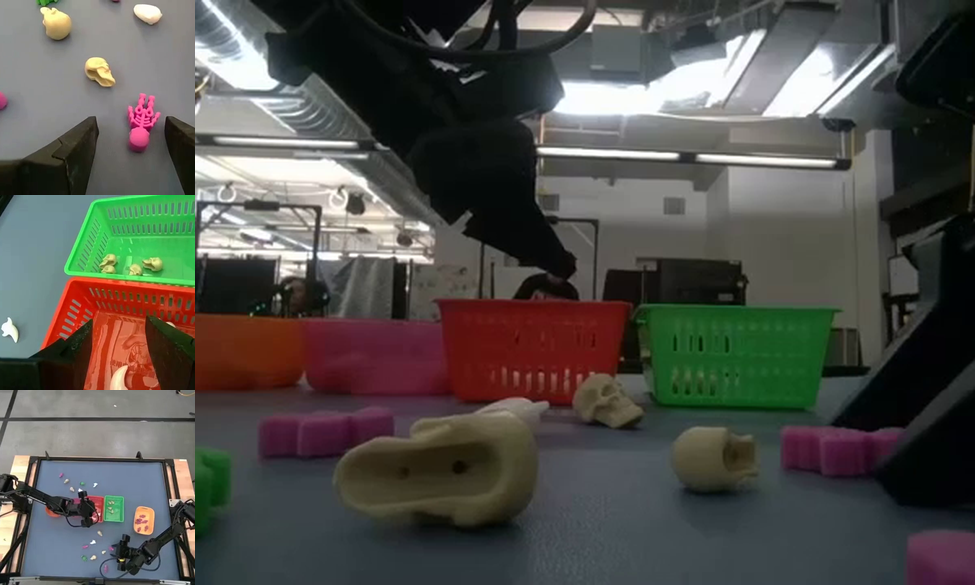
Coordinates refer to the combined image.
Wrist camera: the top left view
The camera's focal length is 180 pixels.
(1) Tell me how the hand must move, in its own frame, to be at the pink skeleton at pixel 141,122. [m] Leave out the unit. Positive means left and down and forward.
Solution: (-0.005, -0.007, -0.006)
